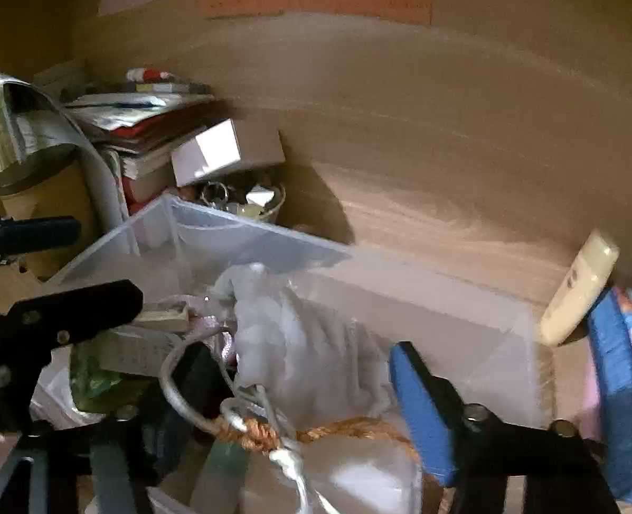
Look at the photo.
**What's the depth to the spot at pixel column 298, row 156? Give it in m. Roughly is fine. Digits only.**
0.29

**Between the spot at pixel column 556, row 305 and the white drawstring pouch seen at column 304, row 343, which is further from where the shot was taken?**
spot at pixel column 556, row 305

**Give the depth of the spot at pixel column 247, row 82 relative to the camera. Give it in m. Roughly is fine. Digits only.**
0.27

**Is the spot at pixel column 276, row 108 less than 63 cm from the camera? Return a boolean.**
true

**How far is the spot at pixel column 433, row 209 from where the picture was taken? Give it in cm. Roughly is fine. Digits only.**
27

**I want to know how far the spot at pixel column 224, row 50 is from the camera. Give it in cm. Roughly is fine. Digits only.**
25

